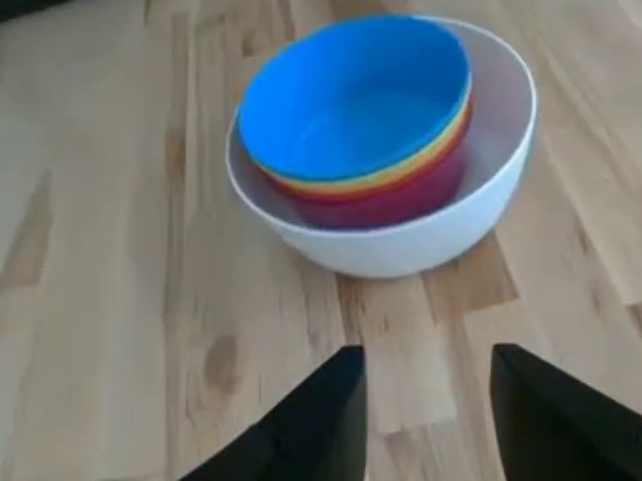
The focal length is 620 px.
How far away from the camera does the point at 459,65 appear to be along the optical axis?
0.304 m

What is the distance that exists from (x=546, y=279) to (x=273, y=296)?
0.145m

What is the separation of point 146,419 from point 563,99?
30.0 centimetres

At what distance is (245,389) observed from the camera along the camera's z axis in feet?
1.020

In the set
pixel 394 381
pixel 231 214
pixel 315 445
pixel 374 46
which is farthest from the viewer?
pixel 231 214

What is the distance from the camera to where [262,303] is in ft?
1.116

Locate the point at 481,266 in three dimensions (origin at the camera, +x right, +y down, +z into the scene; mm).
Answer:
(84, 13, 313)

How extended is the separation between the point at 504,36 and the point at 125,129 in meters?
0.284

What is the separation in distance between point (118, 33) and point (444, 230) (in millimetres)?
423

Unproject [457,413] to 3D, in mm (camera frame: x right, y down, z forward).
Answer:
(62, 78, 270)

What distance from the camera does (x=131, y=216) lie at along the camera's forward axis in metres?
0.416

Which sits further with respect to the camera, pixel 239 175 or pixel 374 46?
pixel 374 46

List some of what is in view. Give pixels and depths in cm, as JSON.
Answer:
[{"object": "blue bowl", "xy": [353, 95], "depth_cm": 36.7}, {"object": "white bowl", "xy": [406, 231], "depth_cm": 26.7}]

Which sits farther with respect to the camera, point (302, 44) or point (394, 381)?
point (302, 44)

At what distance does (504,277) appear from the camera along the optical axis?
305 millimetres

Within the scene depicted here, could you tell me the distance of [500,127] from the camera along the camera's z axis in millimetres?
316

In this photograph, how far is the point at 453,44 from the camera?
12.18 inches

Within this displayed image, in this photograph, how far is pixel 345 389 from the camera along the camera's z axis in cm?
8.4
